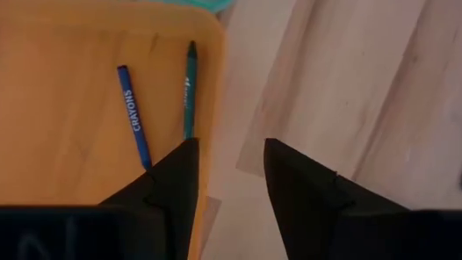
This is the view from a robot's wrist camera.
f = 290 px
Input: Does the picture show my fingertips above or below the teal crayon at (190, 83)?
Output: Below.
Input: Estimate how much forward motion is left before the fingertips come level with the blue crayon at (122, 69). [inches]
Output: 4
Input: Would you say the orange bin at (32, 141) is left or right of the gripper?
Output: left
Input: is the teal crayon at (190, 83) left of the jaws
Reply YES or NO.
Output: YES.
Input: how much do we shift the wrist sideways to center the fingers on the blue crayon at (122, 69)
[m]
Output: 0.08 to the left
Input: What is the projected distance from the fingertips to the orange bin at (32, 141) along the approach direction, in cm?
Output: 10
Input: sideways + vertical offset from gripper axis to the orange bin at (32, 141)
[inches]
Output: 6 to the left / 2 down
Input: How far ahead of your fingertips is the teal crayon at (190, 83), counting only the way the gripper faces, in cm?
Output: 11
